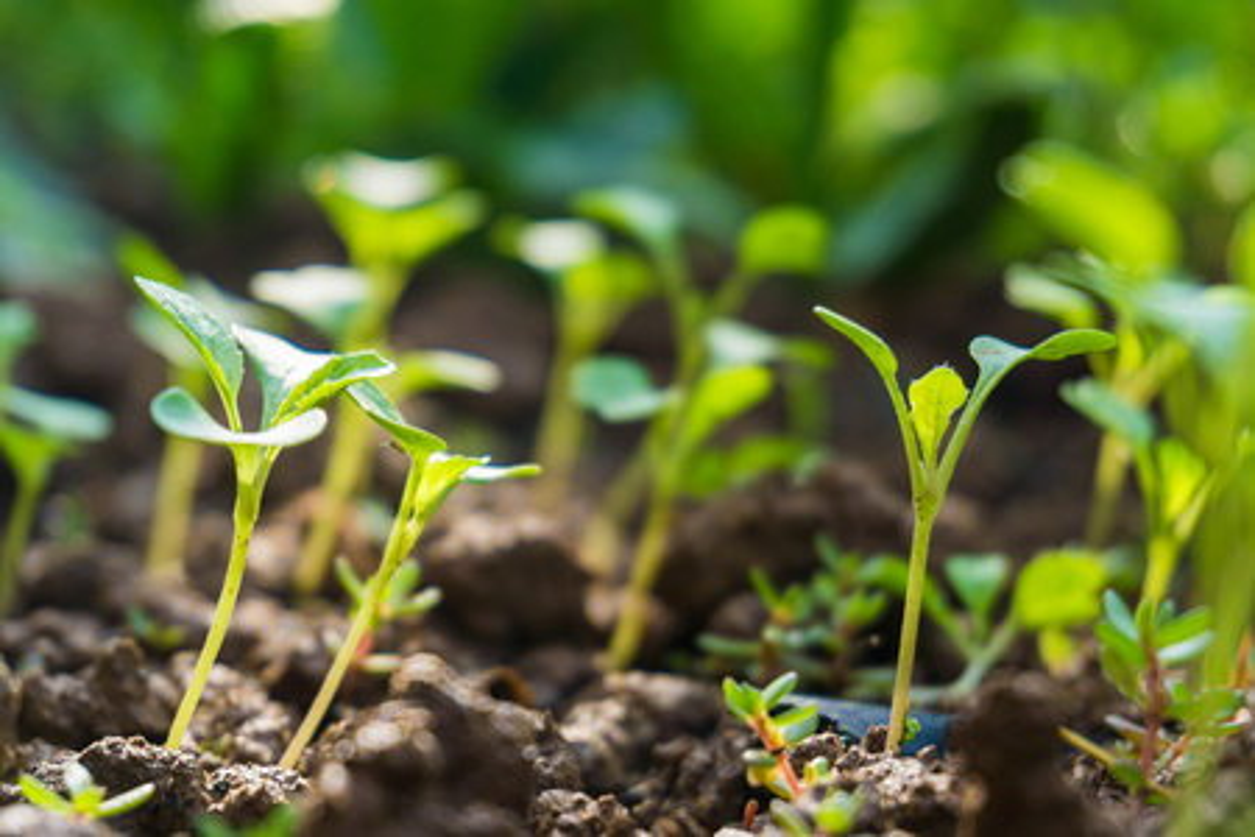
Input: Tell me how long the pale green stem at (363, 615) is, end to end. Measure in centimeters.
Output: ~3.7 centimeters
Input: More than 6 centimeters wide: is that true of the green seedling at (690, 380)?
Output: no
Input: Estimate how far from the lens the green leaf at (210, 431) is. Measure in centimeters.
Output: ~18.8 centimeters
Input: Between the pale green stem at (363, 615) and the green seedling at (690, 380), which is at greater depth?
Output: the green seedling
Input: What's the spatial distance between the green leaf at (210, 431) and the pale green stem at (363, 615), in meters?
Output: ~0.032 meters
